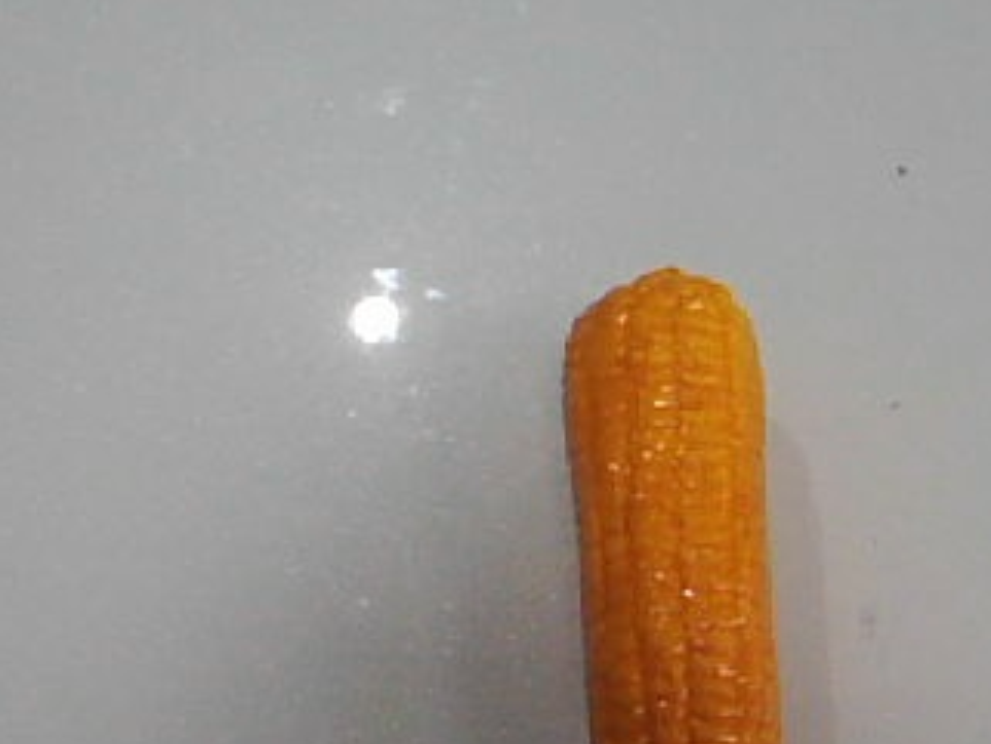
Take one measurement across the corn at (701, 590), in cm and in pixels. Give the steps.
Actual size ≈ 3.7 cm
Endpoints: (583, 600), (767, 585)
Size in the image = √((767 - 583)² + (600 - 585)²) = 185 px
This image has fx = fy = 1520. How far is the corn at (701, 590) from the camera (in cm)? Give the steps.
Distance = focal length · actual size / size in the image = 1520 · 3.7 / 185 = 30.4 cm
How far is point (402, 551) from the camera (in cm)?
36.2
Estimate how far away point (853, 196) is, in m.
0.380
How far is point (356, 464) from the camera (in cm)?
37.4
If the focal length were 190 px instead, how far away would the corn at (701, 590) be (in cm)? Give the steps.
Distance = focal length · actual size / size in the image = 190 · 3.7 / 185 = 3.8 cm
